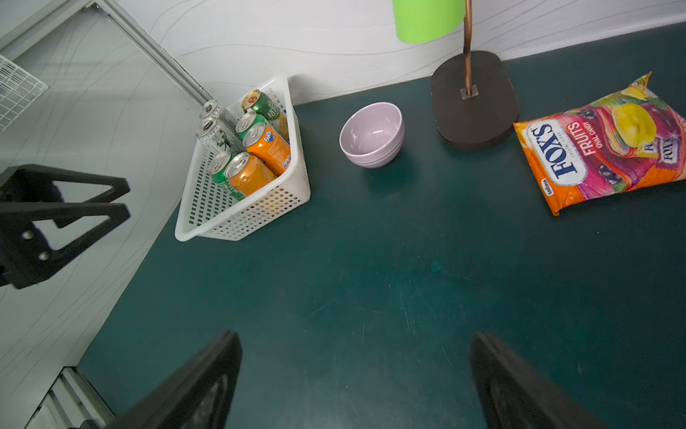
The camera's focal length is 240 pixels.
how far apart pixel column 544, row 193 and pixel column 118, row 305
(Unit: inches) Digits only.
Answer: 35.0
What is the true 3D distance from pixel column 332, row 383 to pixel column 348, row 314 (inches)? Digits only.
Answer: 3.1
How far back from the lens is pixel column 109, row 262 (inches)? Digits only.
Answer: 24.1
depth from camera for pixel column 565, row 247
(Unit: inches) Digits only.
Answer: 10.9
